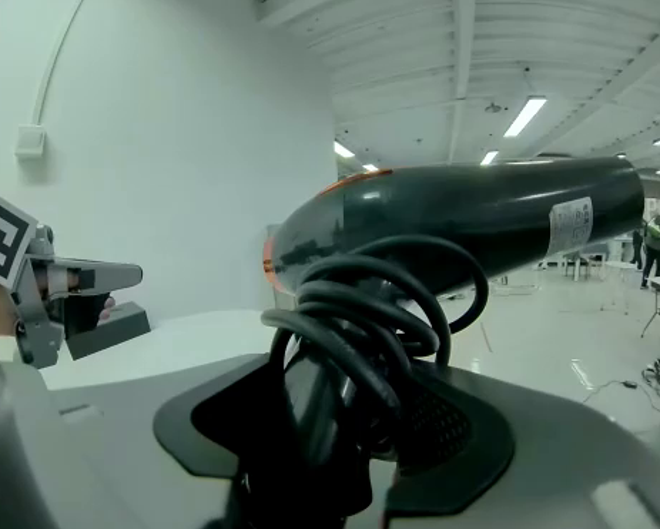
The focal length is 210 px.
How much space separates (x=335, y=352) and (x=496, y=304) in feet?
11.694

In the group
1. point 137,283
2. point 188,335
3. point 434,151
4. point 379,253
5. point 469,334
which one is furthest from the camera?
point 434,151

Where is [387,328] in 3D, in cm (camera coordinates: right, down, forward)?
(2.4, 2.8, 8.9)

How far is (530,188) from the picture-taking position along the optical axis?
0.096 m

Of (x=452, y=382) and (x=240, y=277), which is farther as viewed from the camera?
(x=240, y=277)

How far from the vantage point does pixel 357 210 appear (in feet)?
0.364

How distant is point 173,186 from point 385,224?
882mm

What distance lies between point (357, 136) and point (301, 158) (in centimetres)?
247.6

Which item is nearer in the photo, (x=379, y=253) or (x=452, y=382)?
(x=452, y=382)

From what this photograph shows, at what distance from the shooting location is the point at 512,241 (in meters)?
0.099

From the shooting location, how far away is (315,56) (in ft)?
4.786

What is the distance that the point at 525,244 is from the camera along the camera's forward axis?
0.099 metres

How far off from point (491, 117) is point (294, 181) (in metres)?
3.210

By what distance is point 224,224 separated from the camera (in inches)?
35.61

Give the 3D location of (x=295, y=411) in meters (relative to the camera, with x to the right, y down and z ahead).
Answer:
(-0.014, 0.061, 0.080)

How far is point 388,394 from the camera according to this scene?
7.8 cm

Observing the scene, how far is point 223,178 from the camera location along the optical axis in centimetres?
87.4
